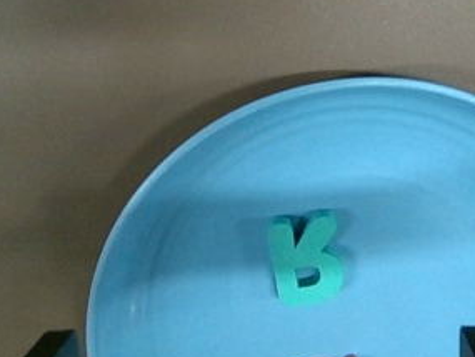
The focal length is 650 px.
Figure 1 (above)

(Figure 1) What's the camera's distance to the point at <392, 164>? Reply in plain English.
It's roughly 234 millimeters from the lens.
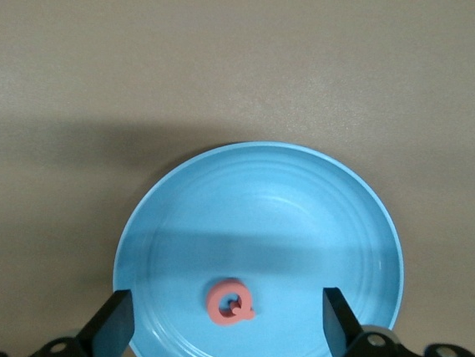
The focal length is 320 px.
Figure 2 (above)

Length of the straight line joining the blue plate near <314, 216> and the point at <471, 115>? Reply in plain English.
Around 137 millimeters, point to point.
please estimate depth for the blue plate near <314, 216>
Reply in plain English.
That's 232 millimeters.
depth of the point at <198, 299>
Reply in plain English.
About 240 millimeters.
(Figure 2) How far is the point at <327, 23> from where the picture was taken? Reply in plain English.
Close to 218 millimeters.
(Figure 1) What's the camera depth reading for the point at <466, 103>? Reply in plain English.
That's 208 millimeters.
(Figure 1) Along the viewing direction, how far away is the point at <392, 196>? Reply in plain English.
About 239 millimeters.
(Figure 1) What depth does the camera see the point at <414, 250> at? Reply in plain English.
Estimated at 246 millimeters.
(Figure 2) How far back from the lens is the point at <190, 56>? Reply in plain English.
Looks like 220 millimeters.
